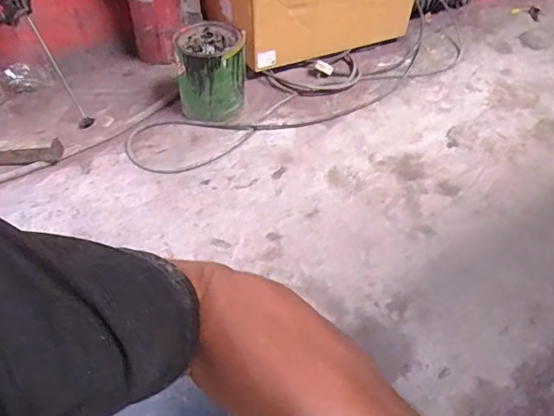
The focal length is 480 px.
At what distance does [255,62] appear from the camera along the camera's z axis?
123.3cm

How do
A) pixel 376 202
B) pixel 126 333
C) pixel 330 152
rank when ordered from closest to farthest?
pixel 126 333
pixel 376 202
pixel 330 152

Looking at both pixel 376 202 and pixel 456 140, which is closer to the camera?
pixel 376 202

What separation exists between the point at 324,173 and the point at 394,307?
347 mm

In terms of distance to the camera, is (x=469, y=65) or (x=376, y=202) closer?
(x=376, y=202)

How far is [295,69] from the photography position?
130.5 centimetres

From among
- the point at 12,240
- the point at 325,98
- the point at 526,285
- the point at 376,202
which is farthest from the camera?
the point at 325,98

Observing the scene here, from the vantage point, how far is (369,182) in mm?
1040

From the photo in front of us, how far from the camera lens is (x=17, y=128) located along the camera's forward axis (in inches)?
47.43

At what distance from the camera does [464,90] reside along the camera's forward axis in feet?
4.143

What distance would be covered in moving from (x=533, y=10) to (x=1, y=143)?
162.3cm

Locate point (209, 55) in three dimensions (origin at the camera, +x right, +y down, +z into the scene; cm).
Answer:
(-14.9, -33.7, 103.7)

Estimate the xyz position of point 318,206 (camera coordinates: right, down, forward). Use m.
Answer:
(0.087, -0.003, 0.996)

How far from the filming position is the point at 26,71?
1.171 metres

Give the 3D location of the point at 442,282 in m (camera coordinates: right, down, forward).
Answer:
(0.301, 0.135, 0.875)

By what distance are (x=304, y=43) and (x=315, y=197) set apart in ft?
1.720

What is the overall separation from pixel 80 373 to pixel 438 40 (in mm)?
1461

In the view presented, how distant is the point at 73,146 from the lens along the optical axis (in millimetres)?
1077

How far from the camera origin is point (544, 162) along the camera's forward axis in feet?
3.588

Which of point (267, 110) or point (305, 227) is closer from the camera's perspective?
point (305, 227)

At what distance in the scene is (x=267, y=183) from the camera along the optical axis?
3.375ft

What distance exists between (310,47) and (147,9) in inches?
17.66

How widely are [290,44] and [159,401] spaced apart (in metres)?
1.109
